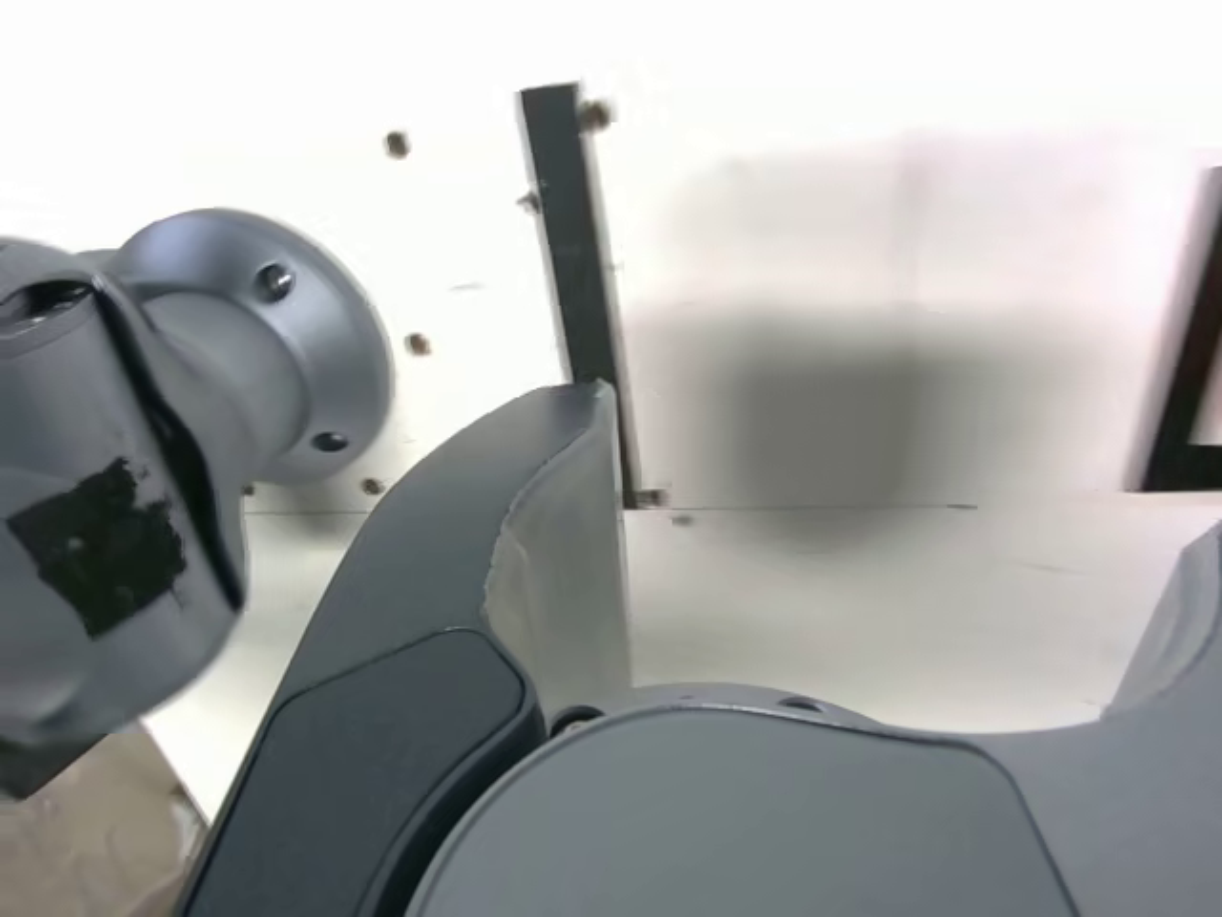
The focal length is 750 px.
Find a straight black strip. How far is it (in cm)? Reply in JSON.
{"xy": [566, 191], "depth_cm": 23.1}
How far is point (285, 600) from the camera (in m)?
0.35
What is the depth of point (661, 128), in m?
0.22
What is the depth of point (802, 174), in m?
0.22
